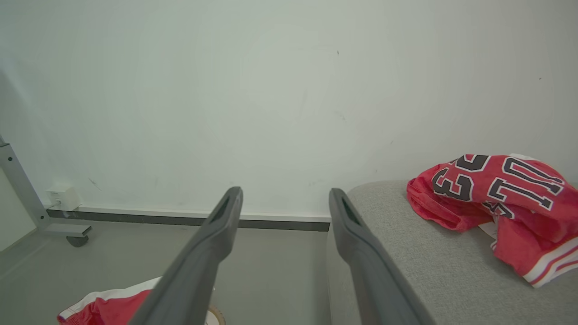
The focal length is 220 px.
Input: Depth to the jersey at 496,194, please.
Output: 24.8 centimeters
Input: Distance from camera: which is greater, the spot at pixel 491,94 or the seat at 406,252?
Output: The spot at pixel 491,94
Input: Measure the straight-line distance from the spot at pixel 389,78 to the jersey at 496,194.
Output: 45.0 centimeters
Input: i need the depth for the spot at pixel 241,30
Output: 56.0 centimeters
Input: what depth is the spot at pixel 279,159 at
Output: 72.3 centimeters
Input: Judge whether the spot at pixel 389,123 lies more than 50 centimeters away from the camera.
Output: Yes
